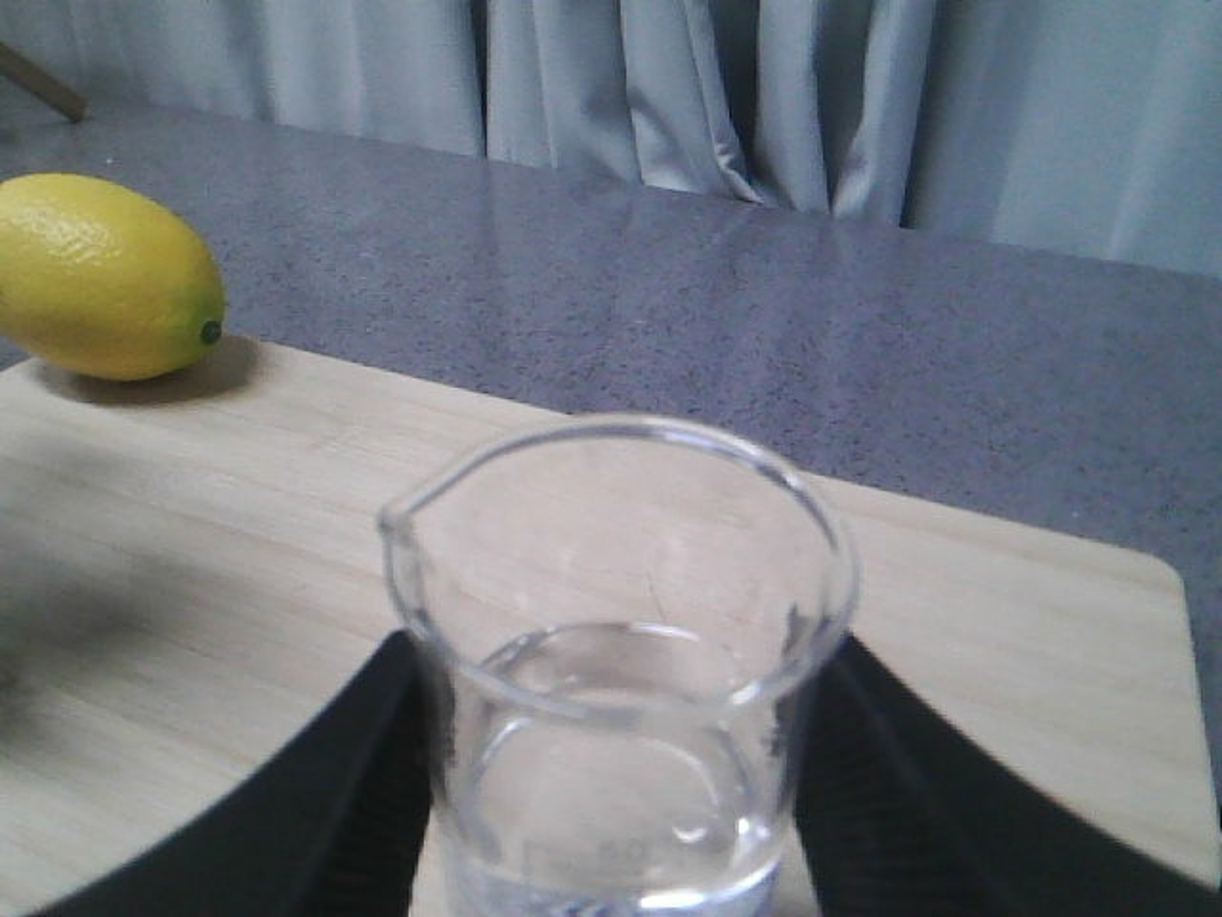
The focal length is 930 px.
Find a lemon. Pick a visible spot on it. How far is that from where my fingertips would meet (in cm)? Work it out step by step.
Where the fingertips would meet: at (622, 691), depth: about 11.7 cm
Lemon: at (111, 291), depth: about 28.8 cm
Forward = object depth - fingertip depth = 28.8 - 11.7 = 17.1 cm
Right of the fingertips: about -15.5 cm
Down from the fingertips: about -7.6 cm
Straight-line distance = sqrt(forward^2 + right^2 + down^2) = sqrt(17.1^2 + (-15.5)^2 + (-7.6)^2) = 24.3 cm
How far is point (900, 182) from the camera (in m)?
0.561
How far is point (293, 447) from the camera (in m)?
0.291
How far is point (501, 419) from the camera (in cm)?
31.2
